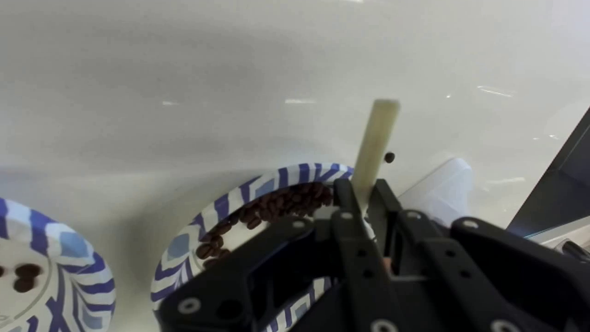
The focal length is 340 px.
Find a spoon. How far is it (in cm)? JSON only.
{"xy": [376, 139], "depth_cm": 14.9}
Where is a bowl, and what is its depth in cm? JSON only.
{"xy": [222, 207], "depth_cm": 15.8}
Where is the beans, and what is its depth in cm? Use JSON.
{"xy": [279, 202], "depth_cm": 21.3}
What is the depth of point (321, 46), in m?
0.175
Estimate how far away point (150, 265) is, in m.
0.205
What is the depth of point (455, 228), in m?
0.119
